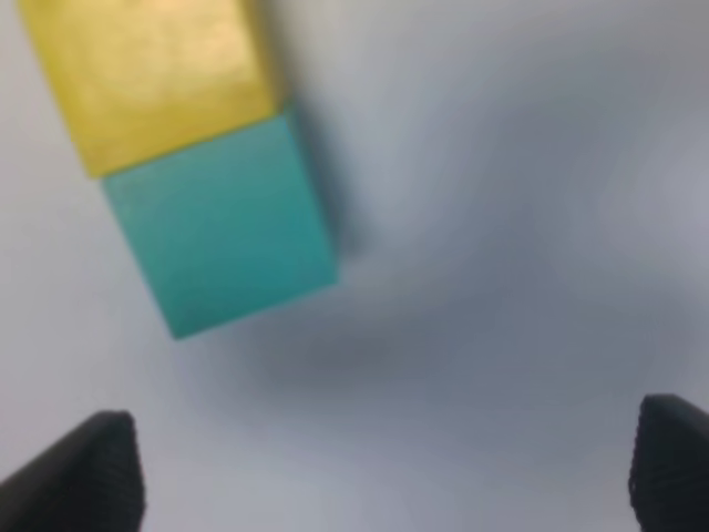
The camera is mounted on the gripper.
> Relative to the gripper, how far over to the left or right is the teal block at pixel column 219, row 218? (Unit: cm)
Roughly 3.2 cm left for the teal block at pixel column 219, row 218.
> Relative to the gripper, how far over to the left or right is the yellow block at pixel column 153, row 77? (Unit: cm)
Roughly 4.2 cm left for the yellow block at pixel column 153, row 77.
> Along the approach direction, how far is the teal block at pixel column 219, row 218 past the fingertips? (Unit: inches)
It's 1.3 in.
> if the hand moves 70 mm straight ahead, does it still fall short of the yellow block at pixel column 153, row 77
no
